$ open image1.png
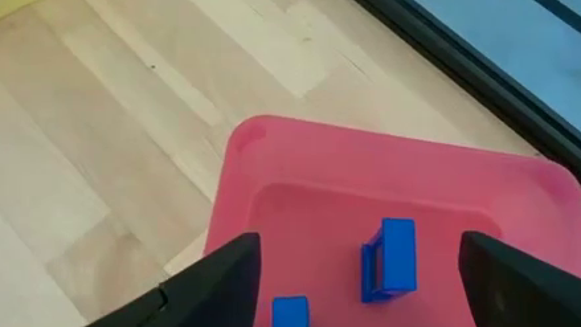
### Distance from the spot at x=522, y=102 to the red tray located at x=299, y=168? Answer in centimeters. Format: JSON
{"result_cm": 16.7}

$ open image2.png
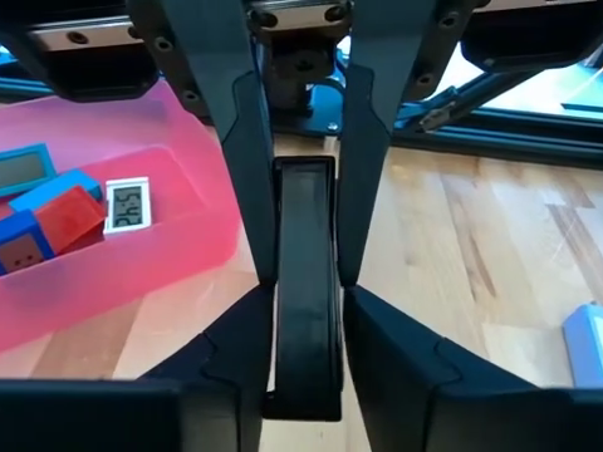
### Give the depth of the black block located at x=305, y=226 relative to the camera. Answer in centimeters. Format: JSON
{"result_cm": 9.8}

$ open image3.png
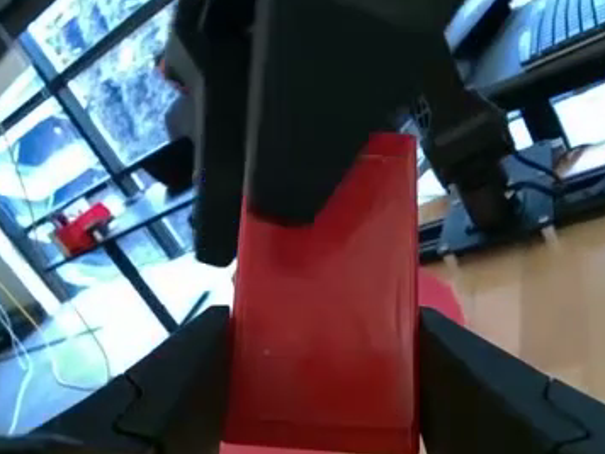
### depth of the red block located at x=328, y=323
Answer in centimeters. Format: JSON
{"result_cm": 9.9}

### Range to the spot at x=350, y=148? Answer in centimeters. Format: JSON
{"result_cm": 9.3}

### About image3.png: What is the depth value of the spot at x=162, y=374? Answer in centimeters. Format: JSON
{"result_cm": 7.3}

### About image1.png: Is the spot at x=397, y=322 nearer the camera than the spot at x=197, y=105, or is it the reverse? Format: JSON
{"result": "spot at x=397, y=322"}

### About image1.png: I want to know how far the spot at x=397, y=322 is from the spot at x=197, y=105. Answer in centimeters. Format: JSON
{"result_cm": 19.3}

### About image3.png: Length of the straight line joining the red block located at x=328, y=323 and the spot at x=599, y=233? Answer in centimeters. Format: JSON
{"result_cm": 53.1}

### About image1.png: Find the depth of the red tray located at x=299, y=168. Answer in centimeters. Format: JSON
{"result_cm": 27.1}

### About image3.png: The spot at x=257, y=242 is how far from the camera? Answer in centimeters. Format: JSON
{"result_cm": 10.3}

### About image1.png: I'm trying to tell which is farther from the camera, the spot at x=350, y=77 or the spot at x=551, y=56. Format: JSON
{"result": "spot at x=551, y=56"}

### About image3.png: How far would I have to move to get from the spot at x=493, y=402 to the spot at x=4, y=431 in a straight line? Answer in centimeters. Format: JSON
{"result_cm": 387.1}

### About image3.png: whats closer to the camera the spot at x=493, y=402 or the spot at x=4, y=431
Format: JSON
{"result": "spot at x=493, y=402"}

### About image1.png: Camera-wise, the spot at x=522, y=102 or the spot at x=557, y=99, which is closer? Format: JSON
{"result": "spot at x=522, y=102"}

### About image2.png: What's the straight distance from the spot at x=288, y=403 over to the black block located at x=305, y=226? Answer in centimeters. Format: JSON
{"result_cm": 4.0}

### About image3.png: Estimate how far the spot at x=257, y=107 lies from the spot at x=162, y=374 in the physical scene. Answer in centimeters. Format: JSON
{"result_cm": 4.5}

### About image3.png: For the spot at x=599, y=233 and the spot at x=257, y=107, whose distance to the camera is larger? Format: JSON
{"result": "spot at x=599, y=233"}

